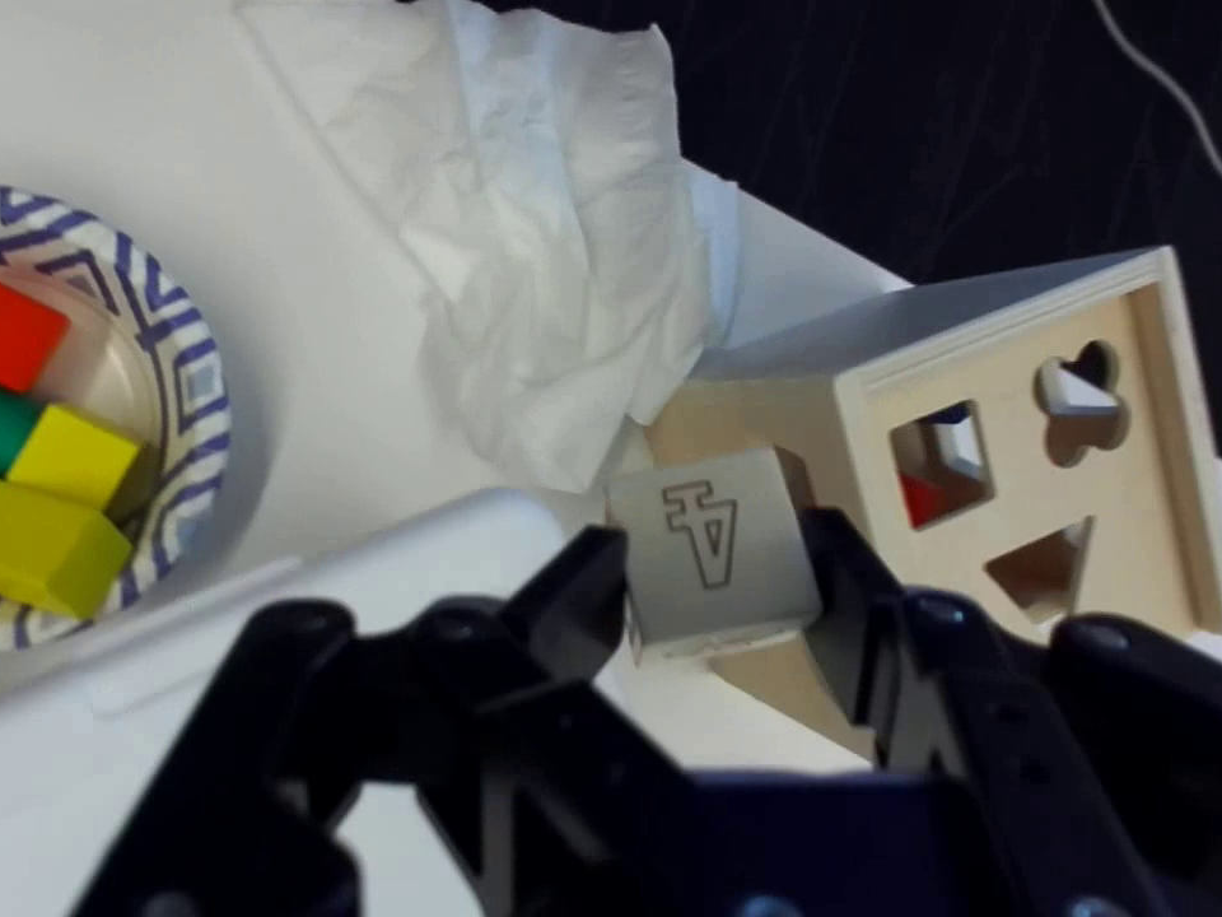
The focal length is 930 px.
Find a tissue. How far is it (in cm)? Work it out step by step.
Location: (495, 119)
Endpoints: (404, 251), (677, 113)
Apparent size = sqrt((677 - 404)**2 + (251 - 113)**2) = 306 px
True size ~ 12.8 cm
Distance = focal length * true size / apparent size = 930 * 12.8 / 306 = 38.9 cm
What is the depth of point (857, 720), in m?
0.14
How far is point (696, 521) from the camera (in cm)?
16.2
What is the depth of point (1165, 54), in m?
1.60
